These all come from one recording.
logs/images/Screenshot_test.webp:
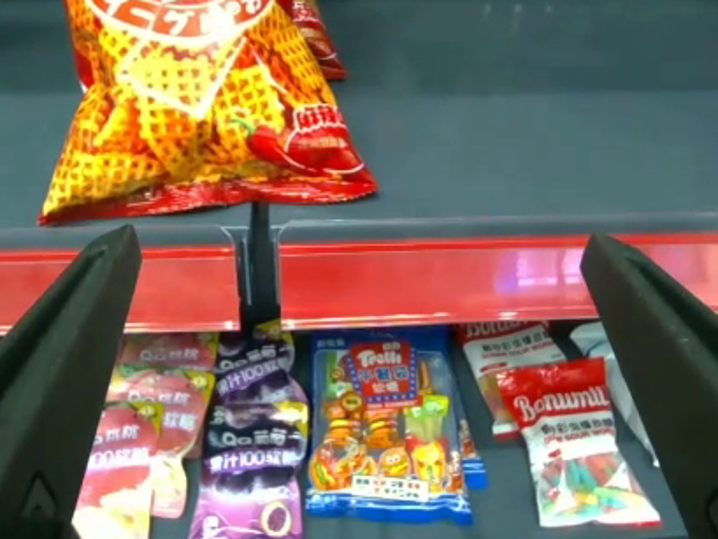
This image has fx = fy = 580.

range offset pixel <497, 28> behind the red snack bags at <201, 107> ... 0.203 m
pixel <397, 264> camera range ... 0.264 m
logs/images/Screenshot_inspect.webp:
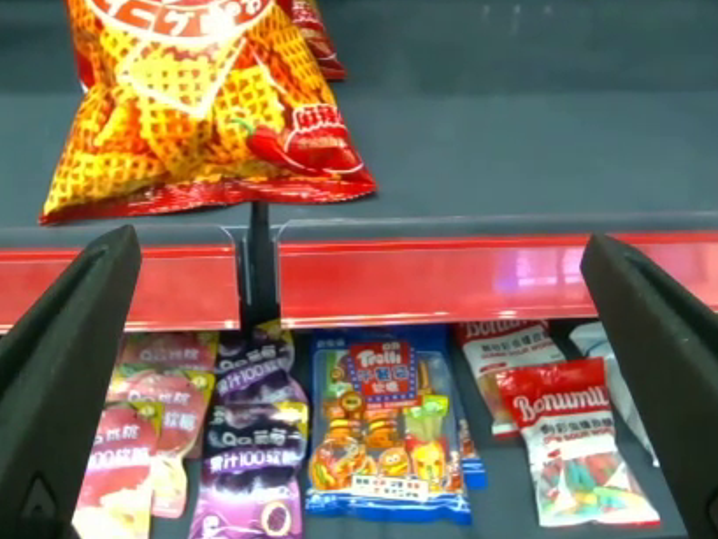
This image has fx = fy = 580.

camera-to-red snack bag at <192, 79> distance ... 0.233 m
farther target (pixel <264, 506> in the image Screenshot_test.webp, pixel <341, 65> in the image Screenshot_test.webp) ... Pixel <264, 506> in the image Screenshot_test.webp
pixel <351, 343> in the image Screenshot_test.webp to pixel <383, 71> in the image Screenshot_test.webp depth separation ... 0.306 m
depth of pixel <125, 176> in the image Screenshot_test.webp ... 0.236 m
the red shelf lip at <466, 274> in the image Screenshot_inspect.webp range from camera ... 0.271 m
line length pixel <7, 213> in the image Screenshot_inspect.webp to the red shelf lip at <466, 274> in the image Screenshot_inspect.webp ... 0.217 m
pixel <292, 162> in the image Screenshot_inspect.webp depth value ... 0.261 m
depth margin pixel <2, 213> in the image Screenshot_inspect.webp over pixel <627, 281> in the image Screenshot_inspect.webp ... 0.148 m
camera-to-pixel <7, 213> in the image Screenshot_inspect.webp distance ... 0.261 m
